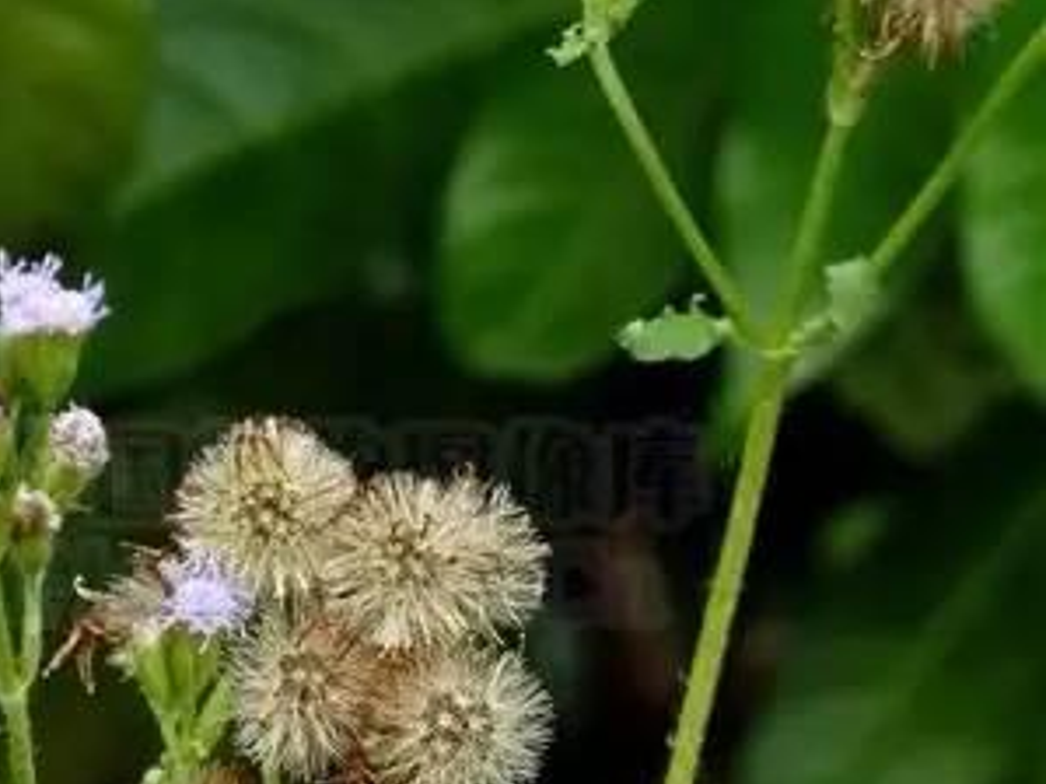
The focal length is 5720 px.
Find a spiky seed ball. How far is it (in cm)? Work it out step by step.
Position in the image: (435, 561)
Opposite edges: (323, 572), (547, 554)
Apparent size = sqrt((547 - 323)**2 + (572 - 554)**2) = 225 px
Real size ~ 1.2 cm
Depth = focal length * real size / apparent size = 5720 * 1.2 / 225 = 30.5 cm
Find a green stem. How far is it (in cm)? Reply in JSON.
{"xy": [683, 757], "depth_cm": 32.0}
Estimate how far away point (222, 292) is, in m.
0.48
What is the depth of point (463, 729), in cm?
31.0
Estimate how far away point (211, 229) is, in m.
0.48
